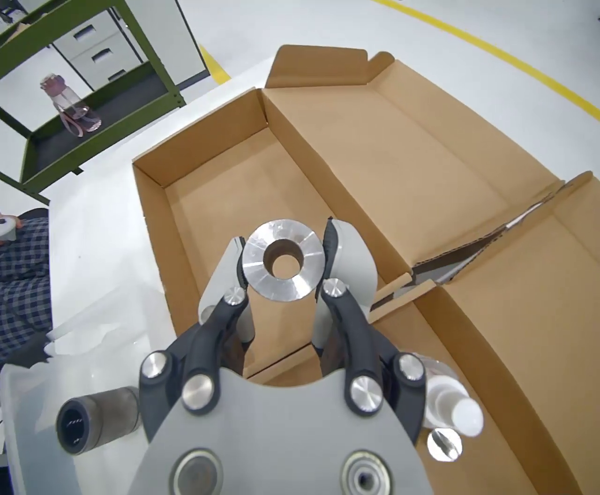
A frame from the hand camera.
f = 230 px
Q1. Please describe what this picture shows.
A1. A two-fingered gripper holds a silver metal ring above open cardboard boxes on a white surface, with a green-framed shelf unit in the background.

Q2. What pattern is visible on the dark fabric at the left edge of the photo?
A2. The dark fabric has a checked pattern.

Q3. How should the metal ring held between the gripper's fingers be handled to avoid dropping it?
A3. Grip it firmly on opposite sides.

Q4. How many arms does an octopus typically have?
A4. An octopus typically has eight arms.

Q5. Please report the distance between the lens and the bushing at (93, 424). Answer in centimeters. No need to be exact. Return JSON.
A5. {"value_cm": 19}

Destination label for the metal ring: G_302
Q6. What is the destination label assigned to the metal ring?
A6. G_302

